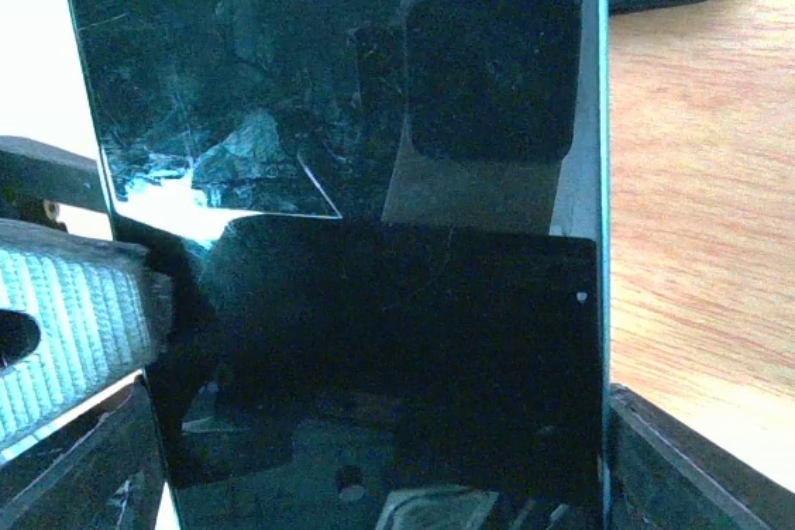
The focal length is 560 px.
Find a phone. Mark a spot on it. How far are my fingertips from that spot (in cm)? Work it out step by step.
Where the fingertips would meet: at (376, 415), depth: about 9.5 cm
Phone: at (346, 85), depth: about 7.3 cm
Forward = object depth - fingertip depth = 7.3 - 9.5 = -2.2 cm
Right of the fingertips: about -0.4 cm
Down from the fingertips: about -5.1 cm
Total distance = sqrt(forward^2 + right^2 + down^2) = sqrt((-2.2)^2 + (-0.4)^2 + (-5.1)^2) = 5.6 cm
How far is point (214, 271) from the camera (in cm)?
8.1
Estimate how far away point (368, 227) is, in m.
0.076
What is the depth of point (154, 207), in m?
0.080
